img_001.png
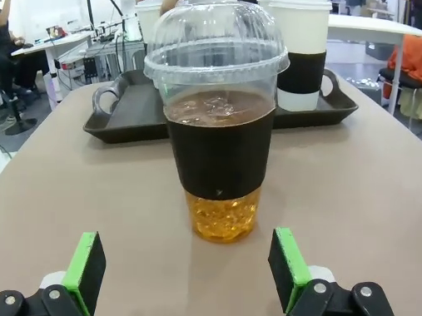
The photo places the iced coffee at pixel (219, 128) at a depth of 6.8 in.
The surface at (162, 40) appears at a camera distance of 6.4 in.
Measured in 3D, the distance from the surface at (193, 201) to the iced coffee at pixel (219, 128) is 2.8 in.
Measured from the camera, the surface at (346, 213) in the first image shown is 10.1 in away.
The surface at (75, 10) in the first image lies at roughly 78.8 in from the camera.
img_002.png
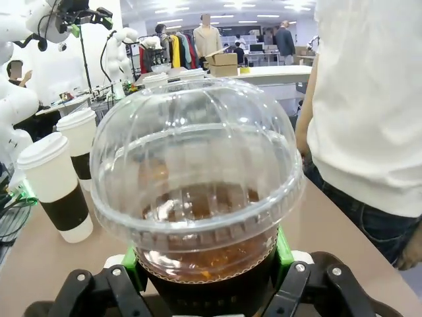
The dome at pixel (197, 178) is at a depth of 3.5 in.
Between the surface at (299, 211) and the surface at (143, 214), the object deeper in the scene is the surface at (299, 211).
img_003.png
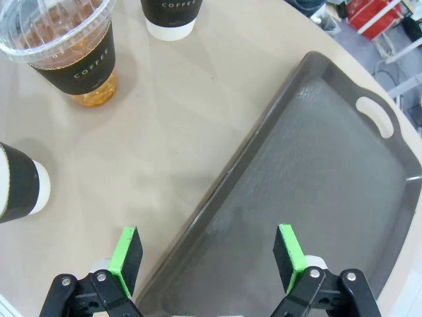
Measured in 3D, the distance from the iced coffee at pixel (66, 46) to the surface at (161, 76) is 6.1 in.
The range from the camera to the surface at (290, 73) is 11.4 in.
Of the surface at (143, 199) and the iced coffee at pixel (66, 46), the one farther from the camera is the surface at (143, 199).
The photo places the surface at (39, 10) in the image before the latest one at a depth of 17.0 in.
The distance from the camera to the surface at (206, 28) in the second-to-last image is 153.7 in.
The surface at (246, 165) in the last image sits 10.2 in from the camera.
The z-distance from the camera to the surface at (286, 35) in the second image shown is 203.5 in.
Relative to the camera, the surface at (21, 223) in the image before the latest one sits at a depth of 24.0 in.
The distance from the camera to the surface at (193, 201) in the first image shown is 8.8 in.
